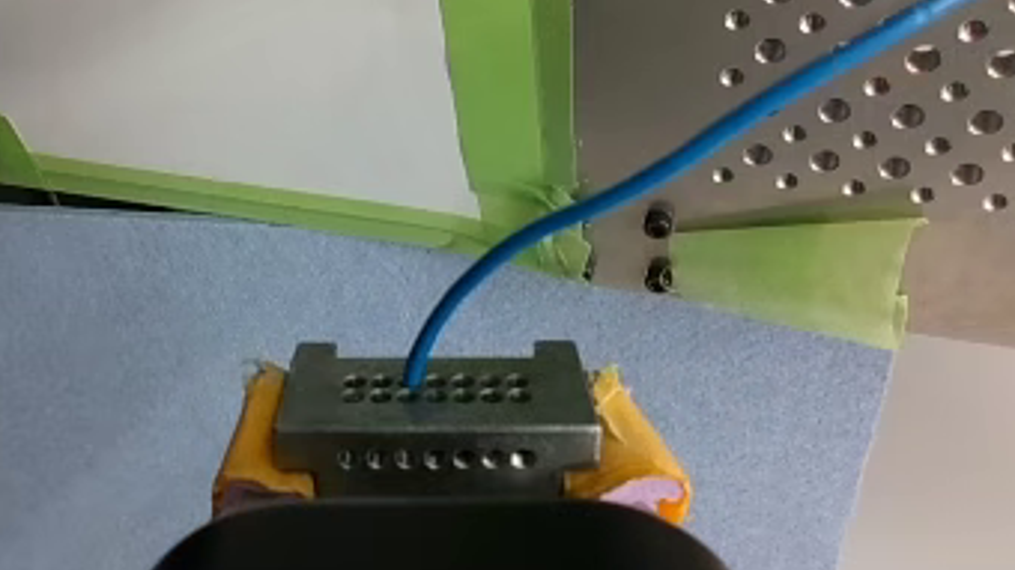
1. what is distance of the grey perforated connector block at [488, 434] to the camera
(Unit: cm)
about 11.4 cm
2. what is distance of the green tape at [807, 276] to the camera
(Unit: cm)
about 31.5 cm
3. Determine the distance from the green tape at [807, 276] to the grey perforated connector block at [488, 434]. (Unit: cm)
about 23.9 cm
